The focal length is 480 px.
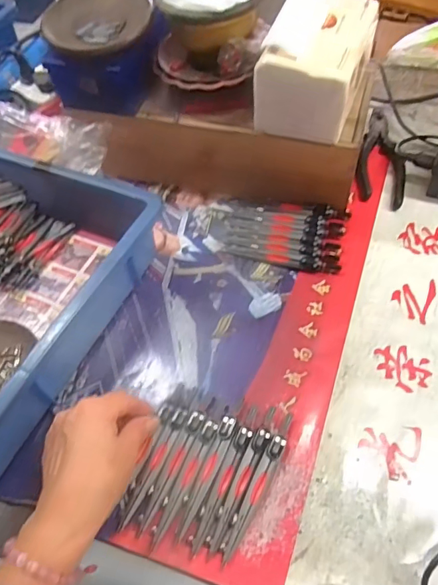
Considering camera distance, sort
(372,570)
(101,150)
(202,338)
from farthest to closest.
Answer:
(101,150)
(202,338)
(372,570)

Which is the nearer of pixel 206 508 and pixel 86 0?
pixel 206 508

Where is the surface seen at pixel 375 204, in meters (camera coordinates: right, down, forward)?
(0.185, -0.104, 0.561)

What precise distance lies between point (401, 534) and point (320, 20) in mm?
455

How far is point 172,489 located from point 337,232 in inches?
12.73

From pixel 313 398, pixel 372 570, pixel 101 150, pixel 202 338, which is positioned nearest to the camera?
pixel 372 570

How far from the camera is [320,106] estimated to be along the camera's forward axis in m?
0.452

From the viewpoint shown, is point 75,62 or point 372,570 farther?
point 75,62

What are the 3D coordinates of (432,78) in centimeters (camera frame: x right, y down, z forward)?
(30.9, -30.9, 68.7)

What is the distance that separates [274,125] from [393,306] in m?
0.221

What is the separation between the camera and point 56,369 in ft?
1.385

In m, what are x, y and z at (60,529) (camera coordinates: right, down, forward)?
(-0.102, 0.153, 0.307)

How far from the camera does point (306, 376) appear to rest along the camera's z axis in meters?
0.446

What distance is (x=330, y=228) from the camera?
540 millimetres

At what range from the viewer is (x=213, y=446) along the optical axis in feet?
1.337

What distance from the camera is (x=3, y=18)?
757 millimetres

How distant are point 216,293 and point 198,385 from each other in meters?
0.108

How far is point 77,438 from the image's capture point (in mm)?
340

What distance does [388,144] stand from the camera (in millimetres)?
608

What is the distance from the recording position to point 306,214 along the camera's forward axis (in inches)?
21.83

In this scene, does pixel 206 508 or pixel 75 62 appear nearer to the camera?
pixel 206 508

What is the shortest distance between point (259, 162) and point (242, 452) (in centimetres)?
31.7

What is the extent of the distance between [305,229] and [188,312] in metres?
0.165
